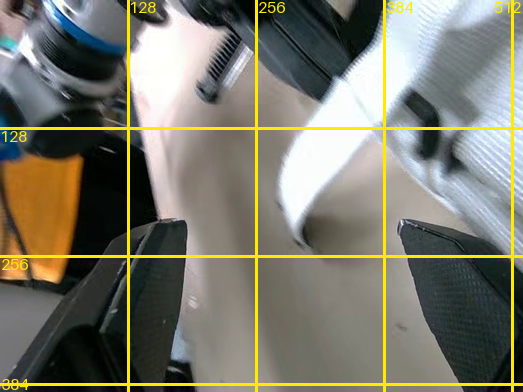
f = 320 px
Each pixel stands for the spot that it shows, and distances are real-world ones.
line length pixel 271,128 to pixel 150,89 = 10.2in
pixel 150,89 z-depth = 15.8in
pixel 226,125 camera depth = 9.9in
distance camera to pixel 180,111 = 12.7in
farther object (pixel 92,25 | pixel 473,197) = pixel 92,25
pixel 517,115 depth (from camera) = 2.4in
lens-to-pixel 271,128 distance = 8.2in
